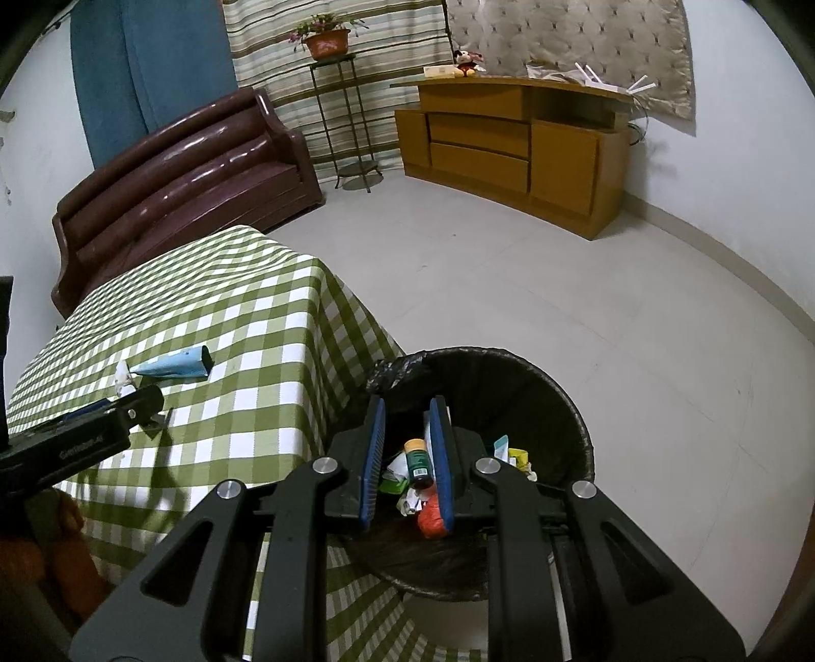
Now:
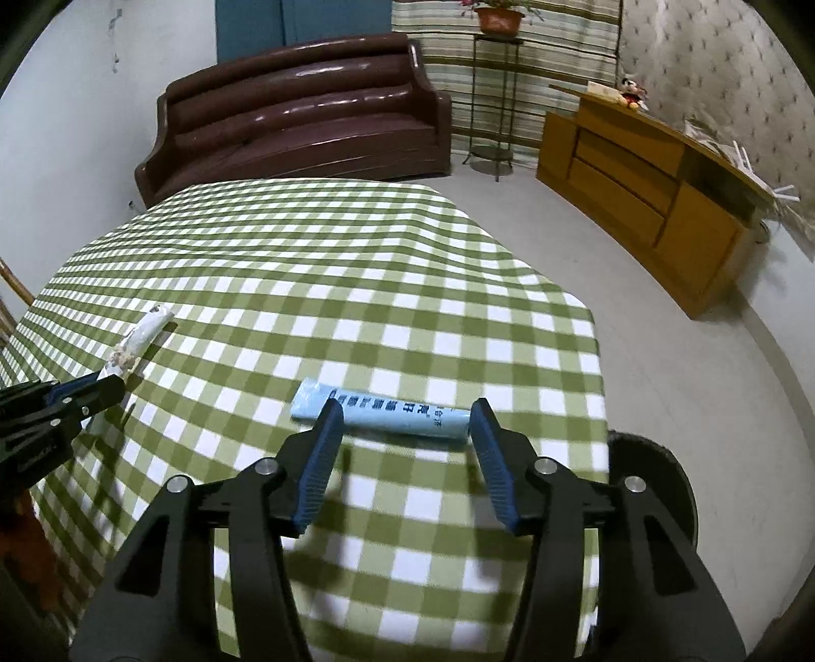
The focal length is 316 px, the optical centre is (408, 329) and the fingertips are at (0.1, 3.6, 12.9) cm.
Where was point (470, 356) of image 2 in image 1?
[215, 323]
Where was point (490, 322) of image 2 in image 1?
[231, 298]
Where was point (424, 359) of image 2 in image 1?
[192, 336]
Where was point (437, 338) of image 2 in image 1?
[200, 321]
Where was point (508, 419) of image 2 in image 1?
[228, 350]
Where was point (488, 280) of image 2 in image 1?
[249, 273]
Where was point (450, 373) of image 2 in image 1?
[203, 338]
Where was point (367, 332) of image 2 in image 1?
[167, 335]
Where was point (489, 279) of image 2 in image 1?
[251, 272]
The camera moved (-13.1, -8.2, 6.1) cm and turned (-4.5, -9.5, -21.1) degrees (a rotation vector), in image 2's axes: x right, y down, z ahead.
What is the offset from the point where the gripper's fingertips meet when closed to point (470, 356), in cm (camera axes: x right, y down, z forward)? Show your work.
Same point in image 1: (215, 323)
Lens distortion: too large to triangulate
Depth by eye: about 16.6 cm
Right of the camera = (x - centre x) * depth / focal length = (470 - 408) * 16.6 / 316 = 3.3 cm
Down from the camera = (y - centre y) * depth / focal length = (356 - 329) * 16.6 / 316 = 1.4 cm
Offset = (right, down, depth) - fingertips = (3.3, 1.4, 16.6) - (0.1, 3.6, 12.9) = (3.2, -2.2, 3.7) cm
Would the fingertips close on that exact spot? no
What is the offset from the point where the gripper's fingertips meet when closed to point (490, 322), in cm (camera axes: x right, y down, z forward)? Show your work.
Same point in image 1: (231, 298)
Lens distortion: too large to triangulate
Depth by eye: about 18.1 cm
Right of the camera: about 4.9 cm
Down from the camera: about -0.4 cm
Offset = (right, down, depth) - fingertips = (4.9, -0.4, 18.1) - (0.1, 3.6, 12.9) = (4.8, -4.0, 5.2) cm
Would the fingertips close on that exact spot? no
